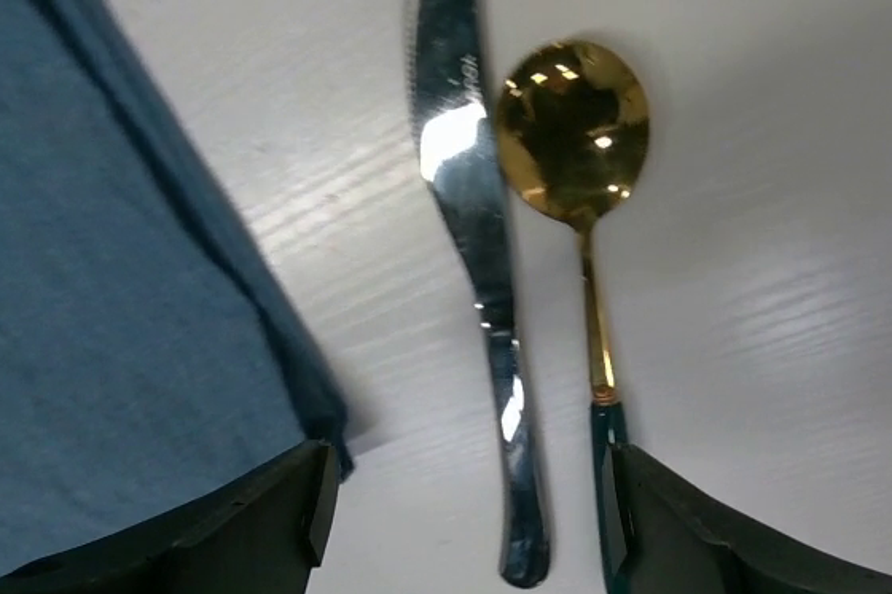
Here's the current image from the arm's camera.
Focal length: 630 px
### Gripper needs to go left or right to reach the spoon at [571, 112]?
Right

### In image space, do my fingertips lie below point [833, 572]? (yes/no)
No

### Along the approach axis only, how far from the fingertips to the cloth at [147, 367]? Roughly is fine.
6 cm

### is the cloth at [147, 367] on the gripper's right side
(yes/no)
No

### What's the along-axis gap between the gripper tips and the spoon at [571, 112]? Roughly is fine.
7 cm

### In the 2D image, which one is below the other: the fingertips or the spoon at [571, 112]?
The fingertips

